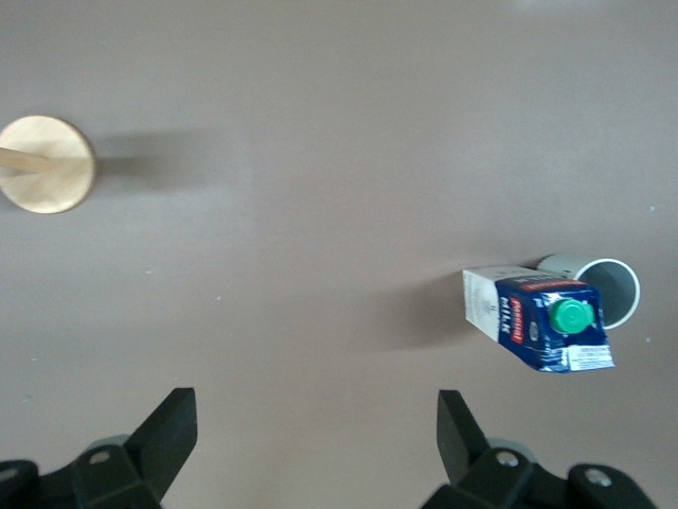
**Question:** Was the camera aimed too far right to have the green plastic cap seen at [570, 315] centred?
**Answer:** no

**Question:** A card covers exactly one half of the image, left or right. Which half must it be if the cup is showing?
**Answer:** left

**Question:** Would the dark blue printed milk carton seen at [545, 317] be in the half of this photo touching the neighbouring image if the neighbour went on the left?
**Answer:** no

